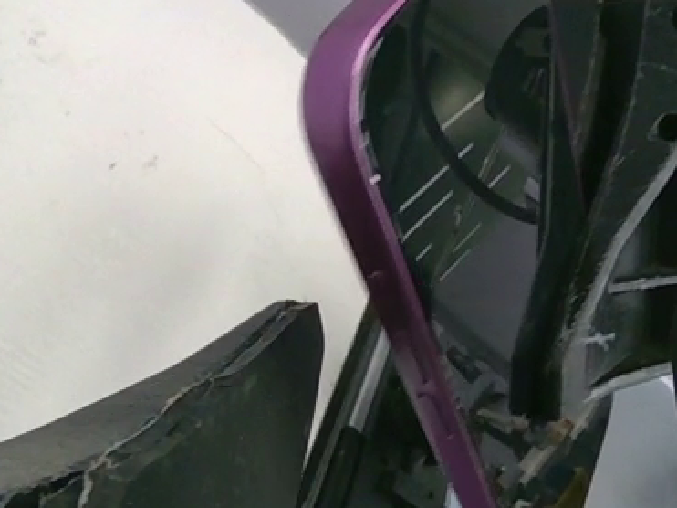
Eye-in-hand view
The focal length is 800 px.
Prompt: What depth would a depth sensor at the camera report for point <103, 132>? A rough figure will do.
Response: 49 centimetres

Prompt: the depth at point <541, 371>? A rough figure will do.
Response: 16 centimetres

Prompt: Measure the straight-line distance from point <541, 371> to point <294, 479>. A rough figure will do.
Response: 5 centimetres

